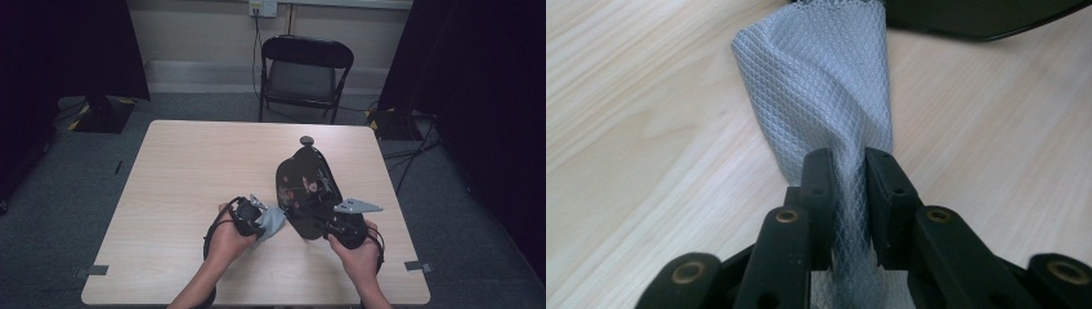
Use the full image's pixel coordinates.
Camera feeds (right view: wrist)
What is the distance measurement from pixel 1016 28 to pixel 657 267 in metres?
0.20

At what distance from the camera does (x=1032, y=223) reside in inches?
5.18

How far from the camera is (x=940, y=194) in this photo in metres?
0.13

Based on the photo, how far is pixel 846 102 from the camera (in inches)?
4.01

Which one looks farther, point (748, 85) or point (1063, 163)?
point (1063, 163)

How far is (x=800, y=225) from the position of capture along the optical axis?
6.6 cm

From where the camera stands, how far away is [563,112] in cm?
12.6

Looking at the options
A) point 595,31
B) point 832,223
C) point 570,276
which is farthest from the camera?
point 595,31

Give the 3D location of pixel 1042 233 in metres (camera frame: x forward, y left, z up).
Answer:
(0.131, -0.105, -0.037)

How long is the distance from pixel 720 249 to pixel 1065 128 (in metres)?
0.18

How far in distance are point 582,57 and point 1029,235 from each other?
22.9 cm

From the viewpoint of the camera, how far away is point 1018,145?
14.0cm

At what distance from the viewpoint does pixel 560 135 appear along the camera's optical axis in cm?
12.4

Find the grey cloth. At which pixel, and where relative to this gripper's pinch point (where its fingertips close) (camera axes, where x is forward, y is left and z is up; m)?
(823, 83), offset (-0.013, 0.008, 0.033)

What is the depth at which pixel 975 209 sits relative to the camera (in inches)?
5.16

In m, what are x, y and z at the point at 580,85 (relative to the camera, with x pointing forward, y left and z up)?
(0.130, 0.112, 0.032)

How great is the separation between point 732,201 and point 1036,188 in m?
0.14

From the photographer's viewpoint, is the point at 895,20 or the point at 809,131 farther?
the point at 895,20
